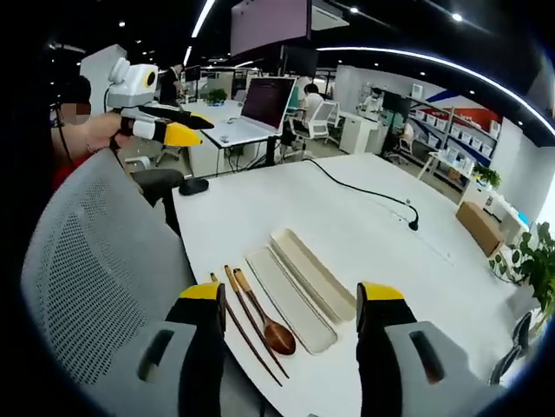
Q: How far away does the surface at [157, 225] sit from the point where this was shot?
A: Looks like 0.29 metres.
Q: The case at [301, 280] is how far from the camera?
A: Depth: 0.33 metres.
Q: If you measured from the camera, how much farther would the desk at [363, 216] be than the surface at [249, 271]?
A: Approximately 0.20 metres.
